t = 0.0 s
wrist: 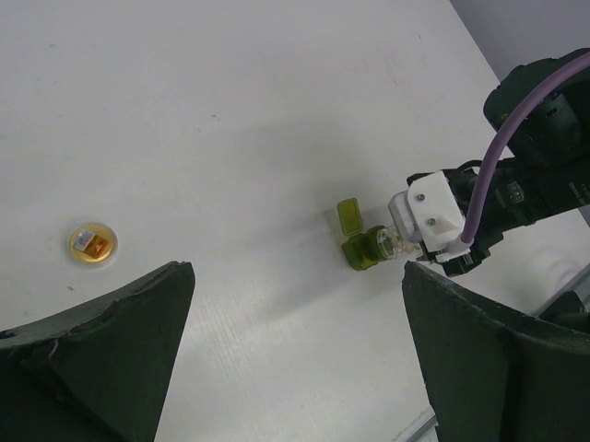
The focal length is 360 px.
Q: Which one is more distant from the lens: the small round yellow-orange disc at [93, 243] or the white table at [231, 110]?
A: The white table
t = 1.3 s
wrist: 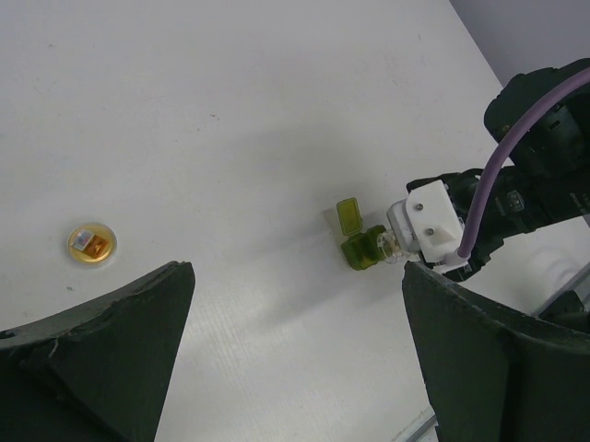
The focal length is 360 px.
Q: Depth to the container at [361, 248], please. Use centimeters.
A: Approximately 41.8 cm
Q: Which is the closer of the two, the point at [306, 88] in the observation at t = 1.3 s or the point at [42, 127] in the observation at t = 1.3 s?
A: The point at [42, 127] in the observation at t = 1.3 s
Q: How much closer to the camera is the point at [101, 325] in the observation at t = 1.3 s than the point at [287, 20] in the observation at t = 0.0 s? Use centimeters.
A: 44.6 cm
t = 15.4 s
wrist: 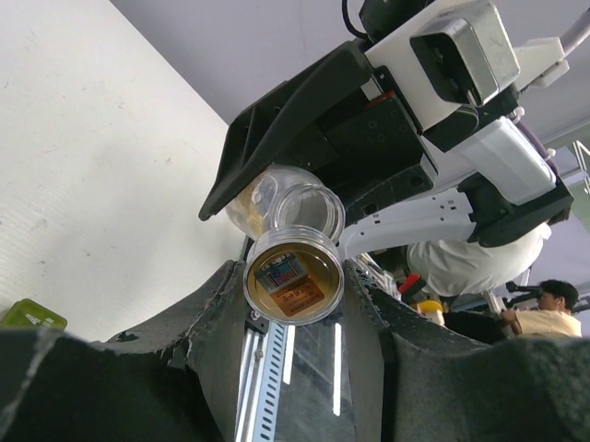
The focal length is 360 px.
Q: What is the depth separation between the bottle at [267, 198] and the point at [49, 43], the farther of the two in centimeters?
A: Approximately 24.4 cm
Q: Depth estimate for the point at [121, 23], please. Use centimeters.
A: Approximately 56.4 cm
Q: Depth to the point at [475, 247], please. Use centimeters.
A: Approximately 164.0 cm
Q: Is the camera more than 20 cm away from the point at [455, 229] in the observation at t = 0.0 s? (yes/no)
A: Yes
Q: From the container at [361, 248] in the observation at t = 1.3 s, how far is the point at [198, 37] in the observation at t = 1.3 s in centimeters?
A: Approximately 33.2 cm
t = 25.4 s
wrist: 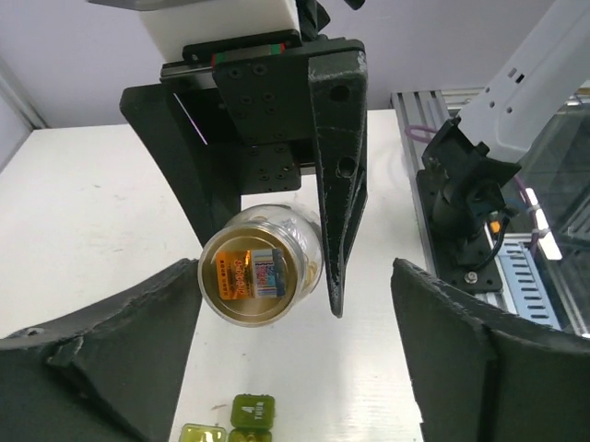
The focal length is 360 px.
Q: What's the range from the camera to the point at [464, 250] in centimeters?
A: Approximately 43.8 cm
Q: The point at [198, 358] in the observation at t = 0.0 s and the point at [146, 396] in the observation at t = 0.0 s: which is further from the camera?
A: The point at [198, 358] in the observation at t = 0.0 s
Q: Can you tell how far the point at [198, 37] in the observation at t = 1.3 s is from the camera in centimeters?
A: Approximately 45.2 cm
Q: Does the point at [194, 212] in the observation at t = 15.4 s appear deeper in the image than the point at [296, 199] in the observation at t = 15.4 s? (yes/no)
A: Yes
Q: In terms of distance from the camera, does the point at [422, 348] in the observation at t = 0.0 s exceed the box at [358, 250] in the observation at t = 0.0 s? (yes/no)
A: No
